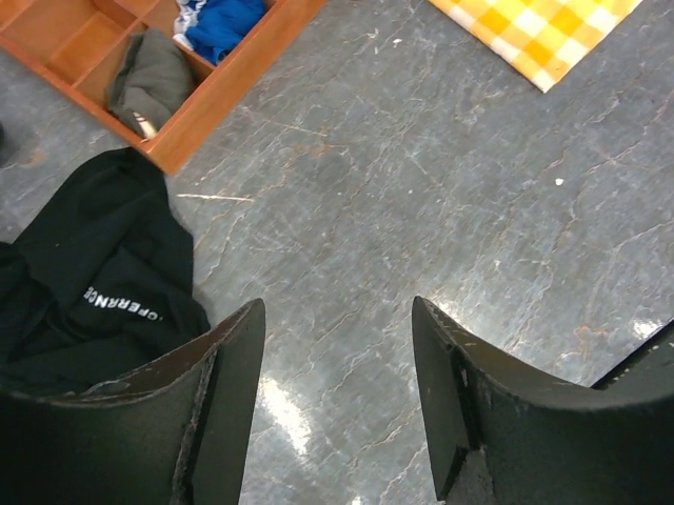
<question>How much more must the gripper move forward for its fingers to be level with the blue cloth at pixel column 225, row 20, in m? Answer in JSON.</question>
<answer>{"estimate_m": 0.292}</answer>
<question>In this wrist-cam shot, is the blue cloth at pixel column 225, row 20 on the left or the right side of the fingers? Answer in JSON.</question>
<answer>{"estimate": "left"}</answer>
